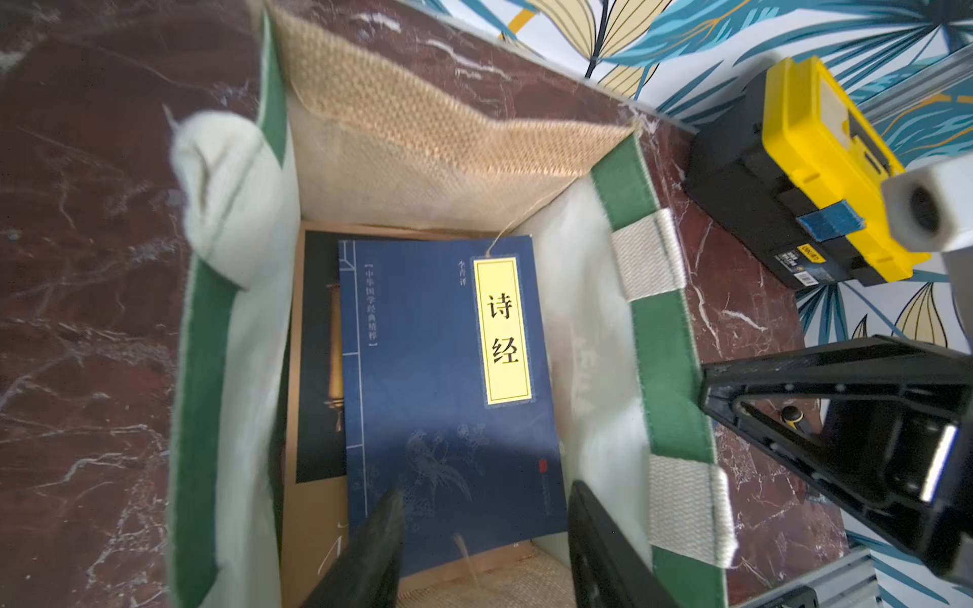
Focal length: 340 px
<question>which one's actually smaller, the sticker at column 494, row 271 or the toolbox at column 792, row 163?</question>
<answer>the sticker</answer>
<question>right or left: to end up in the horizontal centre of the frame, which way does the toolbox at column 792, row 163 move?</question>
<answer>left</answer>
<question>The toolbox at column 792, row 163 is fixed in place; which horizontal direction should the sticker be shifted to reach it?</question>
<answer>right</answer>
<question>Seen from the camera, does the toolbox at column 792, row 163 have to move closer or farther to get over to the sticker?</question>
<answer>closer</answer>
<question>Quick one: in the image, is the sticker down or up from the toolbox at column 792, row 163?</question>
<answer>down</answer>
